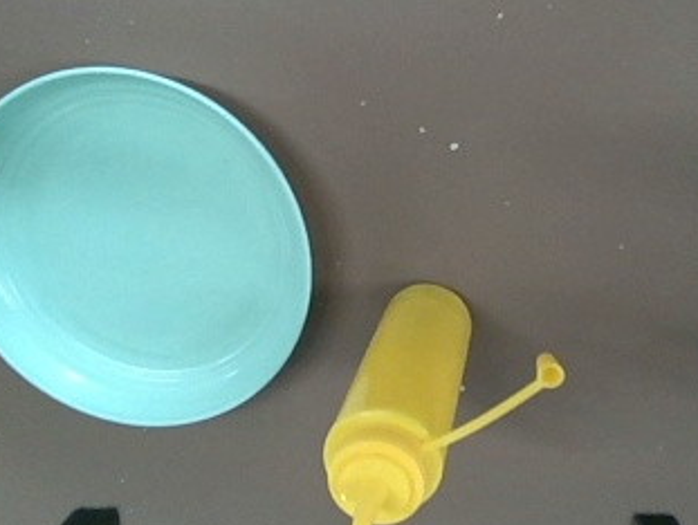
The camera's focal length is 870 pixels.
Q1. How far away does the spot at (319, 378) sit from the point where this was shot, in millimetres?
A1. Maybe 498 millimetres.

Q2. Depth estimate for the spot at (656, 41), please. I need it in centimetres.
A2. I'd estimate 39.7 centimetres.

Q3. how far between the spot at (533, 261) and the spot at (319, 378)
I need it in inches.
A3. Close to 5.5 inches.

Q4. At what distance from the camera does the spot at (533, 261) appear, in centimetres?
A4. The camera is 44.7 centimetres from the spot at (533, 261).

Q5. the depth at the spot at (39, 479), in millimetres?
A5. Maybe 563 millimetres.

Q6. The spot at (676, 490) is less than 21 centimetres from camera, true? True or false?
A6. False

